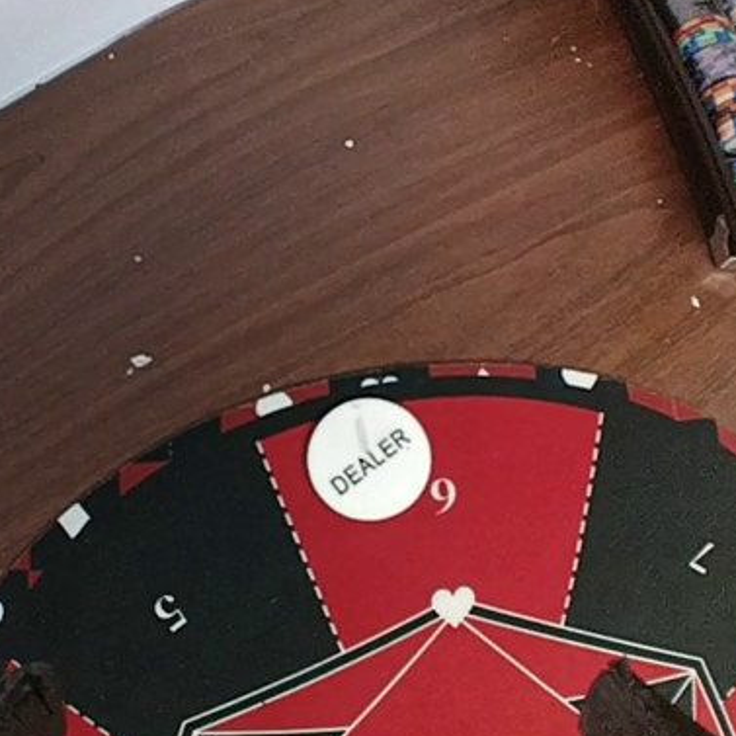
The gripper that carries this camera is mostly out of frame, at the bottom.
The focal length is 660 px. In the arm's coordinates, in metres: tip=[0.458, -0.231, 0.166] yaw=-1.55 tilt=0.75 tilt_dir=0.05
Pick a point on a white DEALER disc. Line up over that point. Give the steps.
White DEALER disc: at (371, 459)
Spot straight below the gripper: (339, 636)
Error right in the image ~ 0.013 m
Error up in the image ~ 0.068 m
Image right, in the arm's axes = (cos(yaw), sin(yaw)) = (cos(-1.55), sin(-1.55)) = (0.021, -1.000)
Image up, in the arm's axes = (-sin(yaw), cos(yaw)) = (1.000, 0.021)
Move = error right * image right + error up * image up = 0.013 * (0.021, -1.000) + 0.068 * (1.000, 0.021) = (0.068, -0.012) m
New position = tip + move = (0.458, -0.231) + (0.068, -0.012) = (0.526, -0.243) m
Length of the move = sqrt(0.068**2 + (-0.012)**2) = 0.069 m
Lined up to begin with (within 0.02 m)? 0.069 >= 0.02, so no
